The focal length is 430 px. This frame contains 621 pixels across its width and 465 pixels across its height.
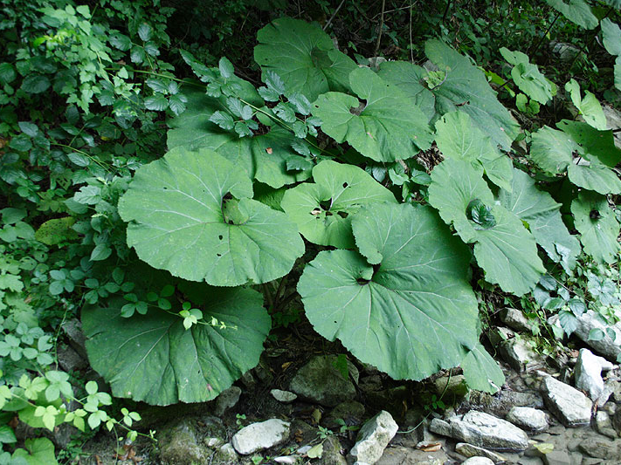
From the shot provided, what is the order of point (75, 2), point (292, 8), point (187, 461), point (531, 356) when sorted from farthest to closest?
point (292, 8), point (531, 356), point (75, 2), point (187, 461)

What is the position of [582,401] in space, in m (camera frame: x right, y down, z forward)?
(1.35, 0.84, 2.19)

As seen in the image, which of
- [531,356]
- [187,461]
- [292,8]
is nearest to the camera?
[187,461]

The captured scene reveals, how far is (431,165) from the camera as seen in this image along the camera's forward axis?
3227 mm

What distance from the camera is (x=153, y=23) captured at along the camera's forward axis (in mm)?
2312

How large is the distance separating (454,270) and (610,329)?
3.67 ft

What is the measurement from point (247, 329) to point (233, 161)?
0.85 m

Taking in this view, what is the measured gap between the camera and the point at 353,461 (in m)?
1.77

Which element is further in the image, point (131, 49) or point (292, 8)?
point (292, 8)

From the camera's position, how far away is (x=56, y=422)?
159cm

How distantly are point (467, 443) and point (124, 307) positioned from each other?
156 centimetres

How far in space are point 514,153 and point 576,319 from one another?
1.49 m

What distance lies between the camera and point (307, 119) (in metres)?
2.30

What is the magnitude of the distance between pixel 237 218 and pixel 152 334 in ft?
2.03

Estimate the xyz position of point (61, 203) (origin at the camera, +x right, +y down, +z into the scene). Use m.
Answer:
(-1.15, -0.13, 1.98)

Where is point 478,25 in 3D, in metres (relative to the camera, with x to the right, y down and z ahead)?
(1.58, -1.95, 4.13)

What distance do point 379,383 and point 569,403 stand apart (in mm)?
923

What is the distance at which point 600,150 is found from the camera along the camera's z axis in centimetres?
311

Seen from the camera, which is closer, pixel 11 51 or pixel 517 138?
pixel 11 51

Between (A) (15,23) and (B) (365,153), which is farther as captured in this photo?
(B) (365,153)

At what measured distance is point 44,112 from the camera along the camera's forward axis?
206cm

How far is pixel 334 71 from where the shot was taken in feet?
9.02

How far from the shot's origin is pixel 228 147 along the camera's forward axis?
7.32 ft
